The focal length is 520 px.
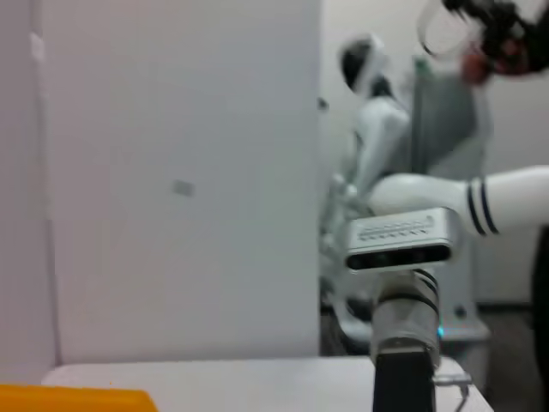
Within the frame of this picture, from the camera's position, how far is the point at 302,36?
0.76m

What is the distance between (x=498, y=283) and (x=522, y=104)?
3.323 ft

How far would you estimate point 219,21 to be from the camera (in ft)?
2.47

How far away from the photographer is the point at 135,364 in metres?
0.79

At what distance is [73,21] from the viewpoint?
748mm

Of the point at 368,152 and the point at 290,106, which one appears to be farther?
the point at 368,152

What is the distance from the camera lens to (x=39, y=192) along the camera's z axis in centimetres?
76.0

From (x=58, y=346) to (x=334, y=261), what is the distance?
4.742ft

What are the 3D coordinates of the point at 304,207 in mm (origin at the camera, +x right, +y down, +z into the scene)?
(54, -1, 795)

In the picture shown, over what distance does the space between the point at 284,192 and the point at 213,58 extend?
22.1cm

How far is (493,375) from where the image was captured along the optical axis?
2.35 meters

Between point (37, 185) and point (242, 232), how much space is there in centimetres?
30.2

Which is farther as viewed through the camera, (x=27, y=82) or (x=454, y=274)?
(x=454, y=274)

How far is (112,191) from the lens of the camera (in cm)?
78.1

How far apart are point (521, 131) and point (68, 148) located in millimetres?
2703

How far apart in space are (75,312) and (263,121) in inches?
16.13

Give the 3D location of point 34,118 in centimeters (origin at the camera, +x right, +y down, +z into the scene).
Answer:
(-33.2, -12.7, 74.9)

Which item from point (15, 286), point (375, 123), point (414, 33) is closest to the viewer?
point (15, 286)

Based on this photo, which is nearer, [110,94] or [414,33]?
[110,94]

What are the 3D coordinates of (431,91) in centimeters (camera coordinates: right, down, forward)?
(63.5, -45.5, 205.0)

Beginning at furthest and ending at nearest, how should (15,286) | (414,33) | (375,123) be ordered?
(414,33)
(375,123)
(15,286)

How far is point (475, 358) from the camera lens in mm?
2014

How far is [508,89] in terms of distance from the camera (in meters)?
2.83
